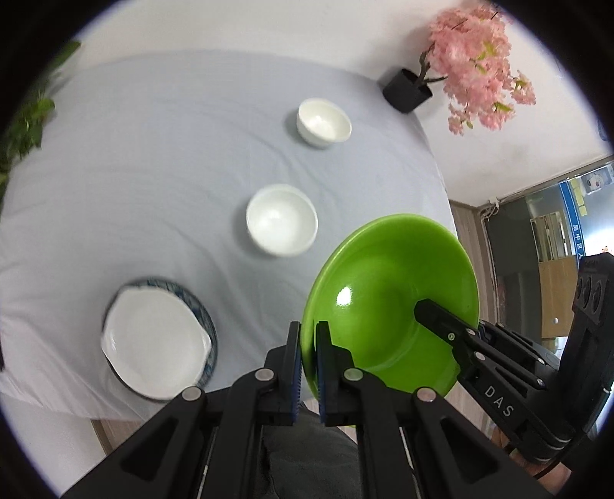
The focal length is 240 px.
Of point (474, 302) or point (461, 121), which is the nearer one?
point (474, 302)

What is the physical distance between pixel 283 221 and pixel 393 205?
0.254 meters

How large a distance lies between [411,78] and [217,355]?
2.927 feet

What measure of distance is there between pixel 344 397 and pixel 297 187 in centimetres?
38.1

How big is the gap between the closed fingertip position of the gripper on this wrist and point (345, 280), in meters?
0.040

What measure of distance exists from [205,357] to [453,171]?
149.4 centimetres

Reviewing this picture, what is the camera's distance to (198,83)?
0.372 m

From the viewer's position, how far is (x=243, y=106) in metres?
0.399

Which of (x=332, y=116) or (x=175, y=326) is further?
(x=332, y=116)

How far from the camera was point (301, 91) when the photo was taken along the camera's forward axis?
46.2 centimetres

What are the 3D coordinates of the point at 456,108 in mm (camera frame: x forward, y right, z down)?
(534, 484, -494)

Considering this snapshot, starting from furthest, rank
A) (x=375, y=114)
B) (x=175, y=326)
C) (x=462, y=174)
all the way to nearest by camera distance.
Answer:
(x=462, y=174) → (x=375, y=114) → (x=175, y=326)

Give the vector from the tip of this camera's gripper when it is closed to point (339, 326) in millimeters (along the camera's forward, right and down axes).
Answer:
(27, 22, 12)

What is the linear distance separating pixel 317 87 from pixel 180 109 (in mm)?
342

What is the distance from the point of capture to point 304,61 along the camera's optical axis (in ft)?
1.633

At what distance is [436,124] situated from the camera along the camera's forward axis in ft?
2.496

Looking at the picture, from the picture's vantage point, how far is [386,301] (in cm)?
16.6

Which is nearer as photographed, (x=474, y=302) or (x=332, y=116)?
(x=474, y=302)

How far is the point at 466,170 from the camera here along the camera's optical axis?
44.31 inches

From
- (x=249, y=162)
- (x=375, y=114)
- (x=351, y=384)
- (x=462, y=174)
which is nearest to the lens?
(x=351, y=384)

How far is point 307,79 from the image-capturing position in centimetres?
48.3

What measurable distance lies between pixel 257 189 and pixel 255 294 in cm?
17.5

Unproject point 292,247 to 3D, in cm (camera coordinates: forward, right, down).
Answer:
(37.9, -2.6, -1.8)

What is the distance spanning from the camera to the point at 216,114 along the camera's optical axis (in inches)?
14.75

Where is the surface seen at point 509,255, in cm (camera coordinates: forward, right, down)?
(157.6, 185.5, -3.1)

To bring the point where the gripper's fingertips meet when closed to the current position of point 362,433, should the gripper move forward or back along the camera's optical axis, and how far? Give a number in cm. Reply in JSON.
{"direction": "back", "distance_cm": 8.0}

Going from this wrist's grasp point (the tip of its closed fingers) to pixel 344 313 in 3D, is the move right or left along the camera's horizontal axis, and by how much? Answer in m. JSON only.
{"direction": "right", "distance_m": 0.026}
